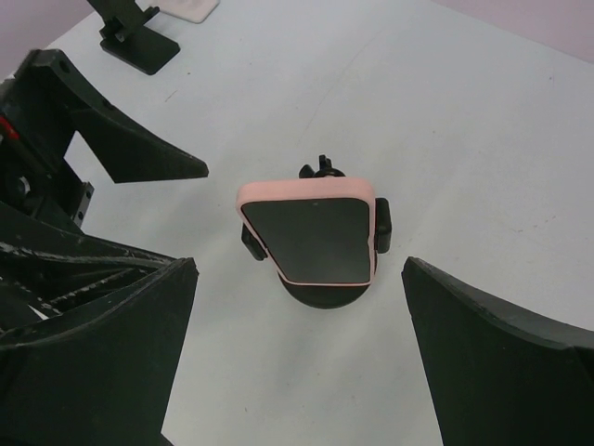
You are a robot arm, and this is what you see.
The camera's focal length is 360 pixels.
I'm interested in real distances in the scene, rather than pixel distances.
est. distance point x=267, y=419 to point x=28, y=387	329 millimetres
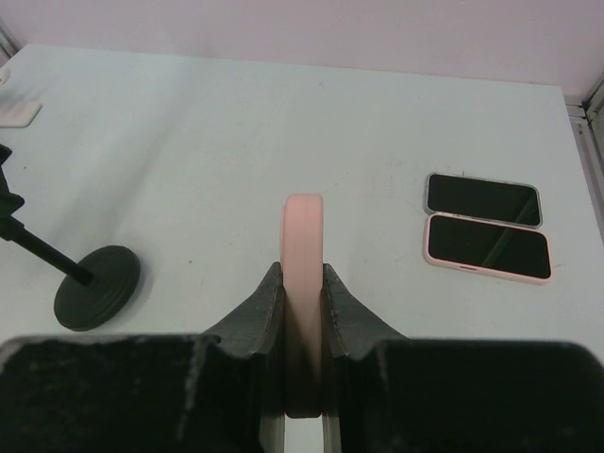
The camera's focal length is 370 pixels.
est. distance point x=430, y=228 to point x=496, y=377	472 millimetres
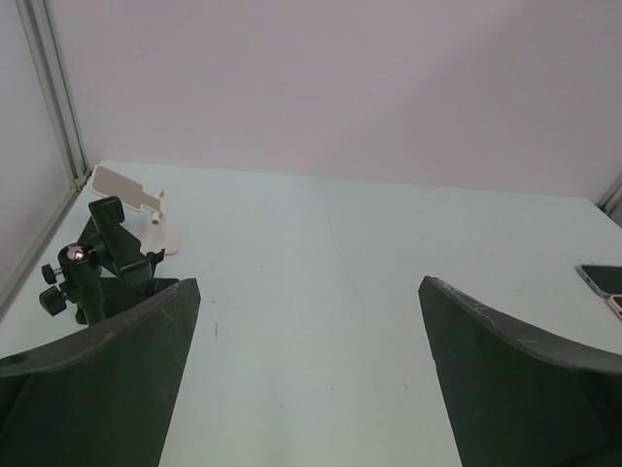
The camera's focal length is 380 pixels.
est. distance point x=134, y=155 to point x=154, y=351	702 millimetres
